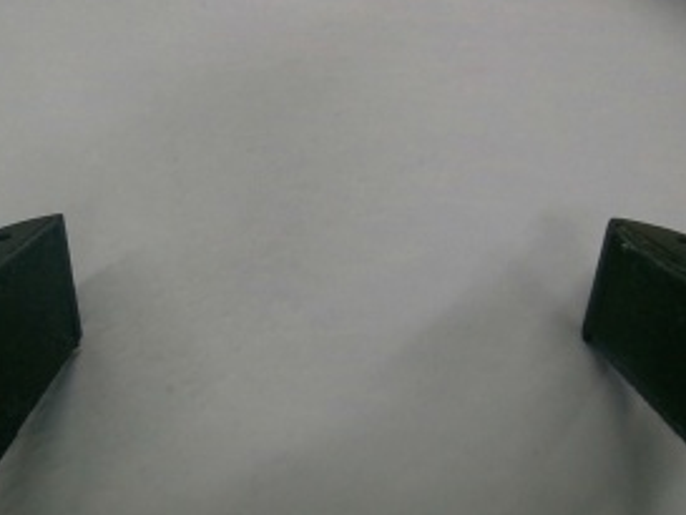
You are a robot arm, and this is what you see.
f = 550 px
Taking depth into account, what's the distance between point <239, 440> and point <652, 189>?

99 mm

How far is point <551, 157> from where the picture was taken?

121 mm

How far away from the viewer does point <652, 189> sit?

121 mm

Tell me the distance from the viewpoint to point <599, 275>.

86 mm

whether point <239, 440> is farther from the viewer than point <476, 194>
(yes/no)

no

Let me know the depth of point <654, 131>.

127 mm

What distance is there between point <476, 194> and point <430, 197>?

10 mm

